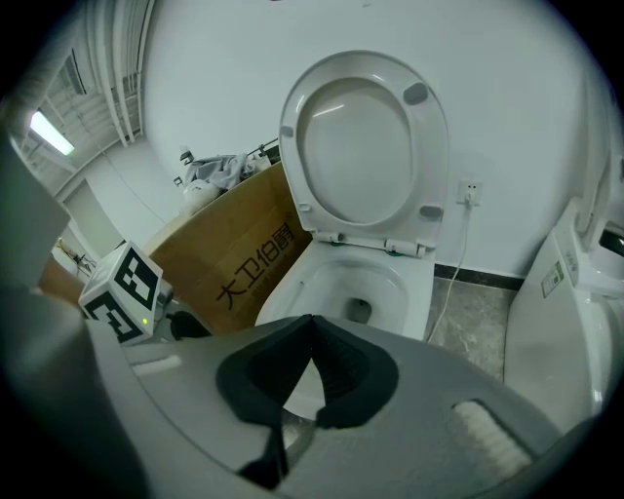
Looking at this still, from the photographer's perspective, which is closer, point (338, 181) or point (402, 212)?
point (402, 212)

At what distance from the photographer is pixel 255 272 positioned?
0.446 metres

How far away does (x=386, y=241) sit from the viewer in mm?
325

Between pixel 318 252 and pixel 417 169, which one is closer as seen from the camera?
pixel 417 169

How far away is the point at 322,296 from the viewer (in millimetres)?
449

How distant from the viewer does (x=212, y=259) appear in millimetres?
336

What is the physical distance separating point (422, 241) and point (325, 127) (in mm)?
304

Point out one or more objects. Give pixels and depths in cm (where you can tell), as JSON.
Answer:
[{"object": "bowl", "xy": [322, 283], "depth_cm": 45.2}, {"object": "cable", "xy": [451, 285]}]

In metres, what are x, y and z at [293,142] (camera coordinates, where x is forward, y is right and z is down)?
(0.290, -0.042, -0.229)

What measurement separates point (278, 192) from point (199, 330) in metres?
0.428

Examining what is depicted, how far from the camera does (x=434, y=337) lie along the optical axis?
42.5 cm

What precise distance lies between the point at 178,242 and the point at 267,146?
0.544m

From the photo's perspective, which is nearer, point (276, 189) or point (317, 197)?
point (317, 197)

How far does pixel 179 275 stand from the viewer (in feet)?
0.893

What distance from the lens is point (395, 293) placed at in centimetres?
33.2

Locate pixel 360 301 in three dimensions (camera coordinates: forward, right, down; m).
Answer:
(0.538, 0.185, 0.220)

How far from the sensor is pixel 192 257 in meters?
0.295

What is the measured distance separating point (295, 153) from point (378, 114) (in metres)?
0.191
